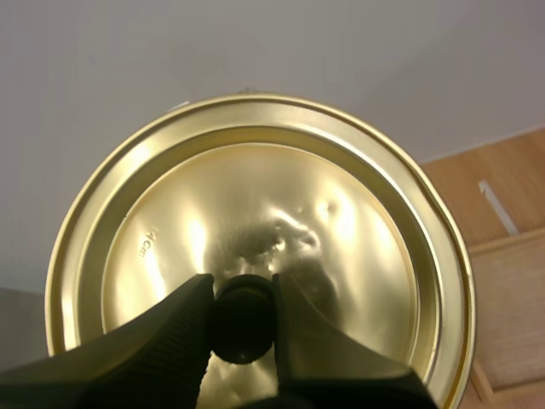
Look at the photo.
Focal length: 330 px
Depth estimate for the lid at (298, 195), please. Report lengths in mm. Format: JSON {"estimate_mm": 141}
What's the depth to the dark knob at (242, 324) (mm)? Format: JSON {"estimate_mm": 115}
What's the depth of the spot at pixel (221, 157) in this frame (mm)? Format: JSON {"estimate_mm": 144}
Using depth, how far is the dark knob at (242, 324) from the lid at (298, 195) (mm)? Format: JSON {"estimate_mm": 56}
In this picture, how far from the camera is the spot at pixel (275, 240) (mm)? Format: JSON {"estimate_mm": 140}
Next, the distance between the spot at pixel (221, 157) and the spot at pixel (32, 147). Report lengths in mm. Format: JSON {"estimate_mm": 337}
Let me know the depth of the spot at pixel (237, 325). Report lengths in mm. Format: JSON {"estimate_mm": 115}
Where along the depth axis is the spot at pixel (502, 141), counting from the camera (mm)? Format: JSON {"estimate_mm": 543}
